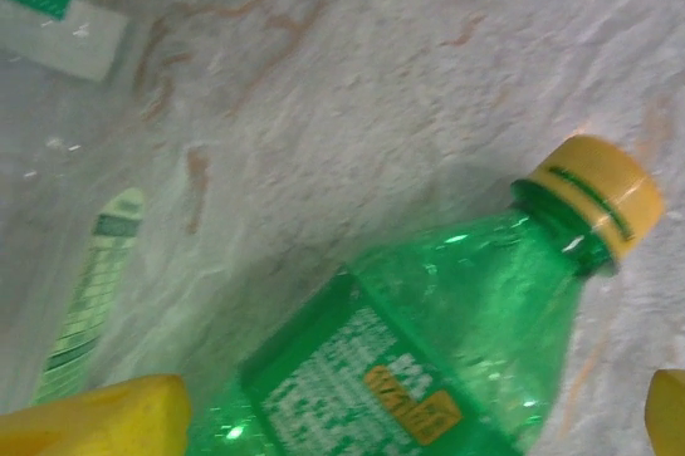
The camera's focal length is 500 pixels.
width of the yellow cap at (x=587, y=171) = 18 millimetres.
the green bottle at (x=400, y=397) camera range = 97 millimetres.
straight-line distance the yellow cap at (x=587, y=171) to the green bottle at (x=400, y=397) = 65 millimetres.
